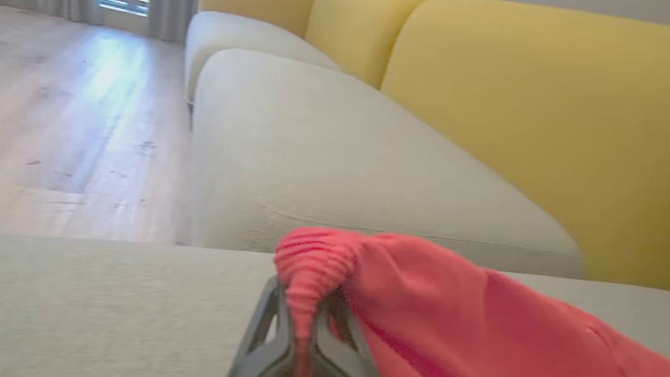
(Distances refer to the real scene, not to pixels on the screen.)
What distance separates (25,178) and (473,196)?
3.377 feet

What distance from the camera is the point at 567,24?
0.942 m

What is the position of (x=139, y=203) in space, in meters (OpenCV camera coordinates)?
(-0.494, 0.037, 1.064)

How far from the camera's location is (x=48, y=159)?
1.133 metres

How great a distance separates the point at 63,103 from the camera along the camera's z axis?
1544mm

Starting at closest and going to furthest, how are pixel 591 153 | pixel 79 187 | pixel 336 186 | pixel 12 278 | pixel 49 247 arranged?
pixel 12 278, pixel 49 247, pixel 336 186, pixel 591 153, pixel 79 187

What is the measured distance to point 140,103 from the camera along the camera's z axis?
5.896 ft

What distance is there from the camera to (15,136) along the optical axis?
1200 millimetres

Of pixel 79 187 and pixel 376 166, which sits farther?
pixel 79 187

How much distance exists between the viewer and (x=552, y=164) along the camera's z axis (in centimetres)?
84.1

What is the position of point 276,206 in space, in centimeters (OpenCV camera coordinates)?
(-6.9, 2.1, 51.2)

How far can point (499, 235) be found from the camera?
0.609 metres

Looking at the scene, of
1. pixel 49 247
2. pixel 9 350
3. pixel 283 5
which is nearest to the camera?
pixel 9 350

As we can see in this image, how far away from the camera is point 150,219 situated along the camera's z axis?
1010 millimetres

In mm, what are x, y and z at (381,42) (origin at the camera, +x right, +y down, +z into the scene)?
(163, -516, 1657)

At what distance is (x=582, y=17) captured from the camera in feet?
3.088

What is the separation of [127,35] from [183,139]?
1890mm

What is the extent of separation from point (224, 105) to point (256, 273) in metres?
0.621

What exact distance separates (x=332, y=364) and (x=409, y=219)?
0.498 metres

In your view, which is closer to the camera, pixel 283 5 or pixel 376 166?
pixel 376 166

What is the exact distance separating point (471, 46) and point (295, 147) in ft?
2.375

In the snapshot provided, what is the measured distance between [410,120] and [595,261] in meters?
0.506

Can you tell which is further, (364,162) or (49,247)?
(364,162)
